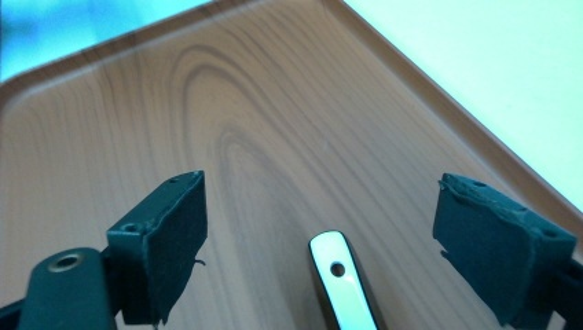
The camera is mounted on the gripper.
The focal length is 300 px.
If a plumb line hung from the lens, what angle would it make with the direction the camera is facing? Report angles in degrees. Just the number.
32
